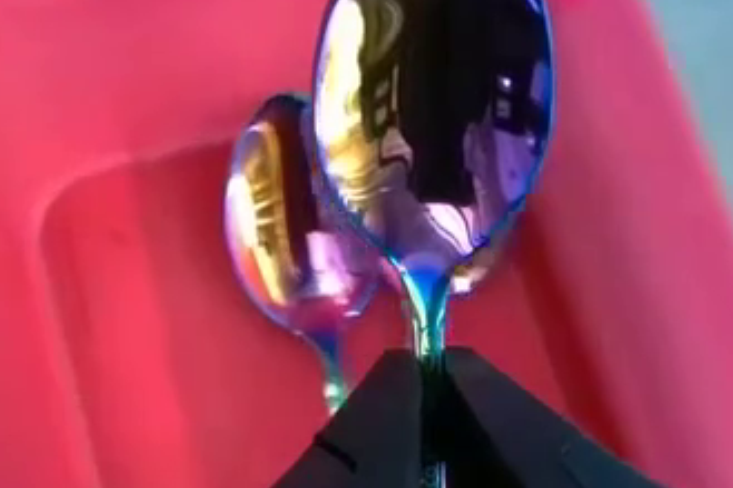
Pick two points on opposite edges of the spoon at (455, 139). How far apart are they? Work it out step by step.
True span: about 3.4 cm
Edges: (317, 139), (546, 139)
Apparent span = 546 - 317 = 229 px
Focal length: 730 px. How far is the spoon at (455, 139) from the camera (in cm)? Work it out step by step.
Distance from the camera = focal length * true span / apparent span = 730 * 3.4 / 229 = 10.8 cm
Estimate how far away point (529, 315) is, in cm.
18.3
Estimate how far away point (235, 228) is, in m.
0.145
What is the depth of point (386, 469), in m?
0.068
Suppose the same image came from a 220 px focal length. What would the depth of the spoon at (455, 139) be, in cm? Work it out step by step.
Distance from the camera = focal length * true span / apparent span = 220 * 3.4 / 229 = 3.3 cm
